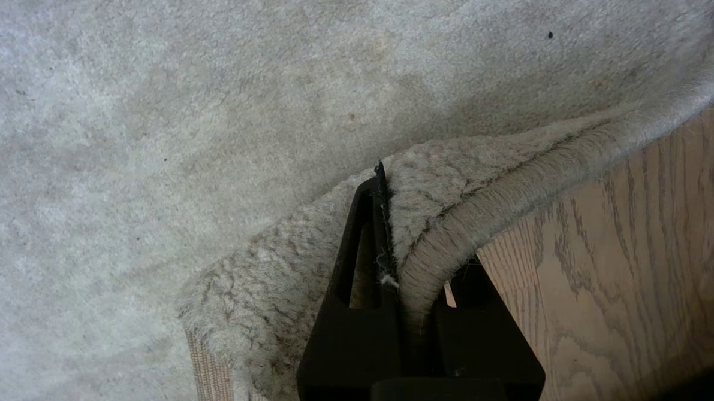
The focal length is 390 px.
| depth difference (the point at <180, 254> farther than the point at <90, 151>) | 2.0 inches |
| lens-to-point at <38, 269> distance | 14.1 inches |
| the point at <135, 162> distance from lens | 12.0 inches |
